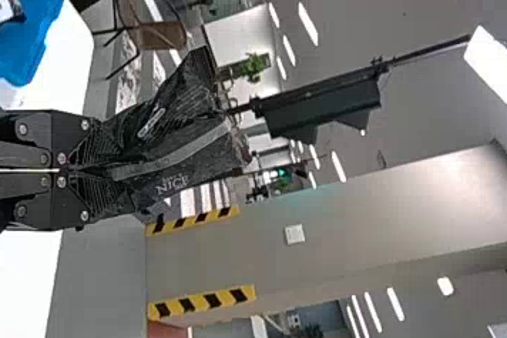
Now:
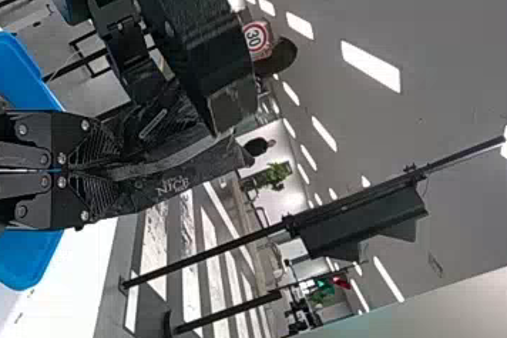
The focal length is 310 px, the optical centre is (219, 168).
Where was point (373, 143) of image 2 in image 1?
[354, 39]
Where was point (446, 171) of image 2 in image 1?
[413, 73]
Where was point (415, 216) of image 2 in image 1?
[370, 106]
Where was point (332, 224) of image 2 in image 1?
[295, 109]
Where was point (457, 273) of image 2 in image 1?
[398, 167]
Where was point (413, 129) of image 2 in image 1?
[395, 25]
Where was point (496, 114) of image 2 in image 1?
[474, 14]
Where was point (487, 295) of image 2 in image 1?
[410, 179]
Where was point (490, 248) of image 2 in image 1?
[428, 146]
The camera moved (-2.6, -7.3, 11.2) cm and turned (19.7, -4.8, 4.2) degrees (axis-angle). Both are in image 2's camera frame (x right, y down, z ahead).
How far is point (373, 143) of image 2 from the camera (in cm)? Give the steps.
In image 1: (354, 39)
Lens distortion: small
With the camera's turn undone = (354, 39) rotated by (-19.7, 4.8, -4.2) degrees = (368, 140)
Shift in x = 368 - 373 = -5 px, too small to triangulate
Depth by eye ≈ 442.2 cm
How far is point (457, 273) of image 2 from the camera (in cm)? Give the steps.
In image 1: (398, 167)
Lens distortion: small
With the camera's turn undone = (398, 167) rotated by (-19.7, 4.8, -4.2) degrees = (449, 265)
Shift in x = 449 - 457 = -8 px, too small to triangulate
Depth by eye ≈ 342.5 cm
